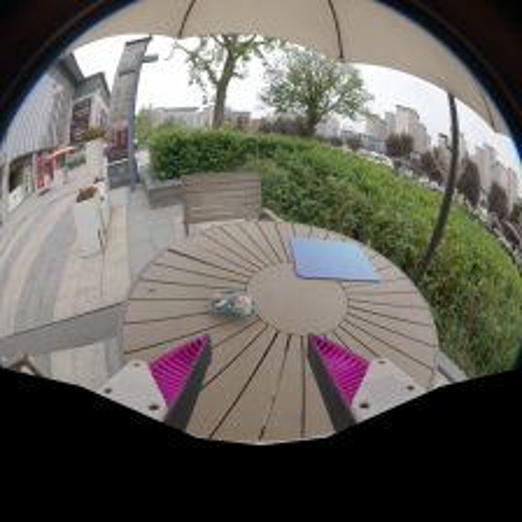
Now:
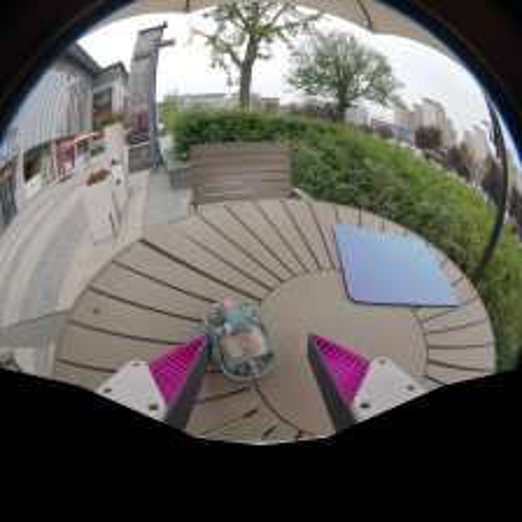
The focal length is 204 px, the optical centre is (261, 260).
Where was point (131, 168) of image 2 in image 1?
[111, 185]
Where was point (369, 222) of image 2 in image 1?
[317, 233]
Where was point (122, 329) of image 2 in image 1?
[173, 297]
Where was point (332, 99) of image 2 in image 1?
[302, 114]
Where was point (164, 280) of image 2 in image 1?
[193, 271]
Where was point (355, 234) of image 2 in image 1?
[305, 242]
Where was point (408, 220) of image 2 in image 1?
[368, 228]
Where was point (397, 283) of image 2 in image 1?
[329, 268]
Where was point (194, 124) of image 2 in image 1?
[173, 145]
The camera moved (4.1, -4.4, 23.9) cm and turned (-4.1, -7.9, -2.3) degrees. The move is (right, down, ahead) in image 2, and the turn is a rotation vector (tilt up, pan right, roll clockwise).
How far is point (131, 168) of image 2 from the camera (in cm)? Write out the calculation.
In image 1: (111, 185)
Lens distortion: too large to triangulate
Depth by eye ≈ 389.4 cm
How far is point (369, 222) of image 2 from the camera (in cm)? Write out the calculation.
In image 1: (317, 233)
Lens distortion: too large to triangulate
Depth by eye ≈ 45.0 cm
